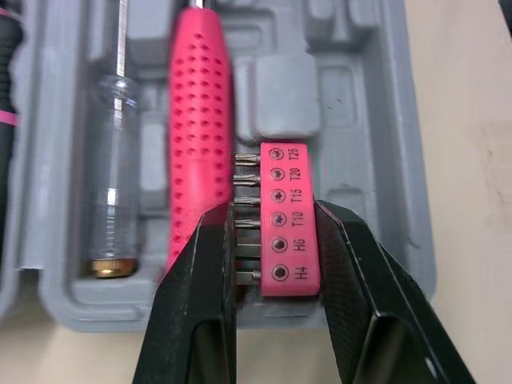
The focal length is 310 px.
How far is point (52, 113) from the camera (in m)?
0.101
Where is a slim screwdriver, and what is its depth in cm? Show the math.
Pixel: (200, 72)
Edge pixels: (169, 133), (230, 133)
Span in the image = 230 - 169 = 61 px
True span ≈ 1.9 cm
Depth = focal length * true span / span in the image = 310 * 1.9 / 61 = 9.7 cm
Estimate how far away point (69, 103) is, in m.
0.101
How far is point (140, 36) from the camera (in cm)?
10.9
